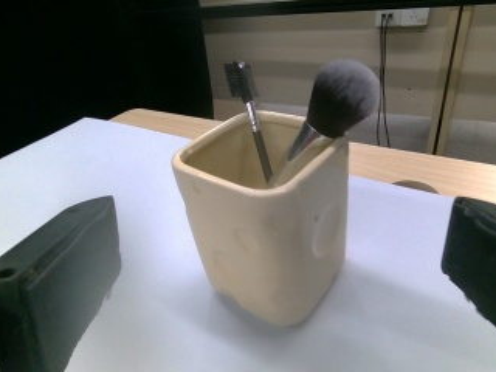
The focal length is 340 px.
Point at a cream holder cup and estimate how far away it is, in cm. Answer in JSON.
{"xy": [268, 231], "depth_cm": 16.3}
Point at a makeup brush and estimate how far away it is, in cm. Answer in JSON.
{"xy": [344, 99], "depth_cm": 16.6}
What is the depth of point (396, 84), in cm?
131.8
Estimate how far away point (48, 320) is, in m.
0.061
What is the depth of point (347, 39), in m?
1.307
